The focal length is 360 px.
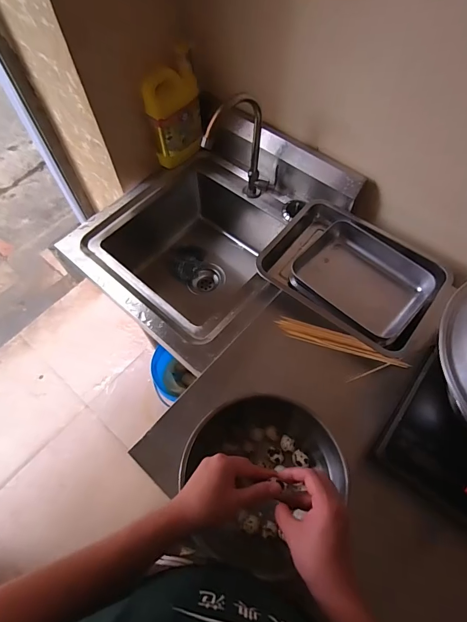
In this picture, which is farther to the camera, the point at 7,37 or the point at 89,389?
the point at 89,389

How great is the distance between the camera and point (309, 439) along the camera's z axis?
64.7cm

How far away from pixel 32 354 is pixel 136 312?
3.696 ft

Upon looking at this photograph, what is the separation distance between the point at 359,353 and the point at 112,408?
3.893 feet

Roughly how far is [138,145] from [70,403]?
1162 millimetres

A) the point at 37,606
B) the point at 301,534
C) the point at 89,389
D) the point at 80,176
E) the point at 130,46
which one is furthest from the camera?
the point at 89,389

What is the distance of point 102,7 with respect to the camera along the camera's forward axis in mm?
672

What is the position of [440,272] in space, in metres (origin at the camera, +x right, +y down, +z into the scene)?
(0.434, -0.081, 0.762)

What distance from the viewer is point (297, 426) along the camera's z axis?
65.8cm

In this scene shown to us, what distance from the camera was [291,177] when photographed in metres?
0.936

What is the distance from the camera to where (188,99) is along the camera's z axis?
0.882 metres

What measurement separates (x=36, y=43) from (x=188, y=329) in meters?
0.689

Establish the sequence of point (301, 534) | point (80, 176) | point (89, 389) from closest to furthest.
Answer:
point (301, 534) < point (80, 176) < point (89, 389)

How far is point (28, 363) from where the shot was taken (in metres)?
1.630

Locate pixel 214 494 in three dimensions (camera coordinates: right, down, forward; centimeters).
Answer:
(-2.3, 22.3, 44.2)

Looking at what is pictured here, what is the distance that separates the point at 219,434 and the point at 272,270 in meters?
0.378

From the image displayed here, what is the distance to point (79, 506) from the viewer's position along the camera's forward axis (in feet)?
4.723

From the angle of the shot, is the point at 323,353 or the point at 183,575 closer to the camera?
the point at 183,575

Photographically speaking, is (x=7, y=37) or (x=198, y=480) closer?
(x=198, y=480)

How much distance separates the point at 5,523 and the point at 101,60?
5.173ft

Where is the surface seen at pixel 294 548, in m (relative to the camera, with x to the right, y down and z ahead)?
(0.071, 0.273, 0.416)

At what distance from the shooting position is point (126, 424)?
1507mm

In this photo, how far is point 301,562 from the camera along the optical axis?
40.6 centimetres
